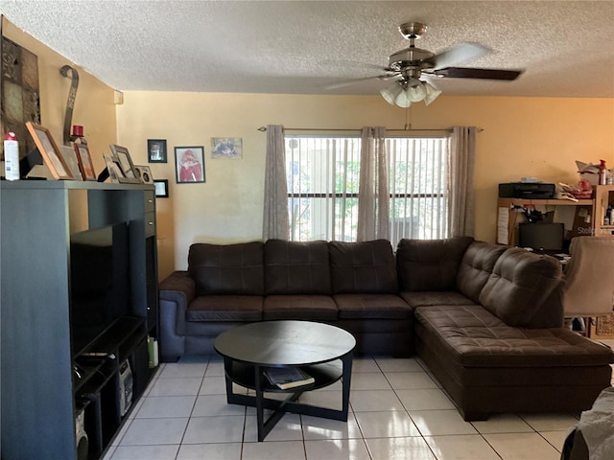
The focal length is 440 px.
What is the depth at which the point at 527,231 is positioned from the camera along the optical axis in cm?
427

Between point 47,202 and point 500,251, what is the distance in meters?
3.18

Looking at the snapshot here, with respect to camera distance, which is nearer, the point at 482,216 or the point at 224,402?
the point at 224,402

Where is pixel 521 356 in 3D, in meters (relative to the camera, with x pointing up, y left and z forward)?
(-0.75, -1.27, 2.58)

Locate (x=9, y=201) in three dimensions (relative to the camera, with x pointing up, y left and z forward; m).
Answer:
(0.12, 1.28, 1.88)

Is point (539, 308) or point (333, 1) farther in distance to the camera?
point (539, 308)

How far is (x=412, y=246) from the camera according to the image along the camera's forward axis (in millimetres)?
4168

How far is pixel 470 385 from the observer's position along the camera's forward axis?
102 inches

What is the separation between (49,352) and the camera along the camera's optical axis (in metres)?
1.93

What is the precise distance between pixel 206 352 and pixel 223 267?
79 centimetres

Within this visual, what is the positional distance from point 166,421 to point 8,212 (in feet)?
4.94

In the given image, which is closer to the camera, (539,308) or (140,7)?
(140,7)

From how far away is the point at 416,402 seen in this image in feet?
9.41

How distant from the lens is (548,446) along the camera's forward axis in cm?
239

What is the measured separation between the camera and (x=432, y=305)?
11.9 ft

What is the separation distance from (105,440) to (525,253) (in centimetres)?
297

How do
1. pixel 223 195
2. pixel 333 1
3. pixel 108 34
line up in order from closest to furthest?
1. pixel 333 1
2. pixel 108 34
3. pixel 223 195

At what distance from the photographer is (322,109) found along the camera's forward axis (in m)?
4.30

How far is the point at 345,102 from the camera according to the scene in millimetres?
4309

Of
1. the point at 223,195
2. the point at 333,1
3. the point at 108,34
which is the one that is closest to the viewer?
the point at 333,1

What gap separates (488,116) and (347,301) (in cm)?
242

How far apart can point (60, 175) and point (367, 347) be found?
2.55 metres

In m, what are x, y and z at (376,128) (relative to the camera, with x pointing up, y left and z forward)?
(0.99, -0.68, 4.25)
